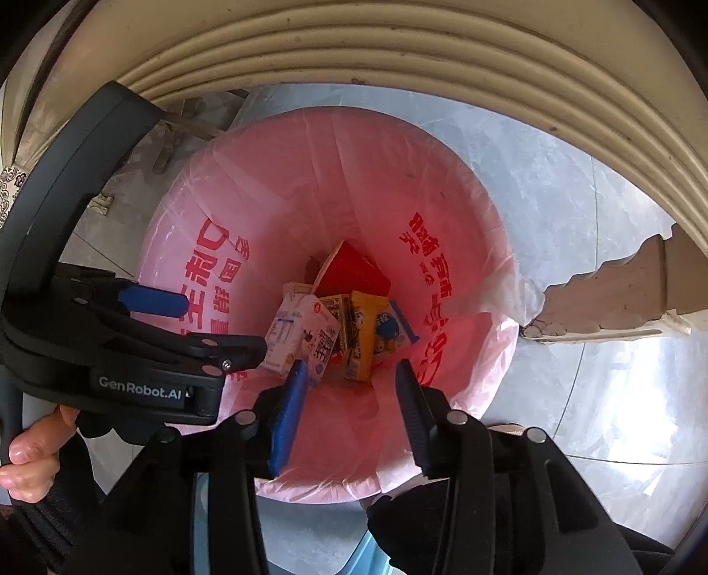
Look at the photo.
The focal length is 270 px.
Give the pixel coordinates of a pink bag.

[447, 186]

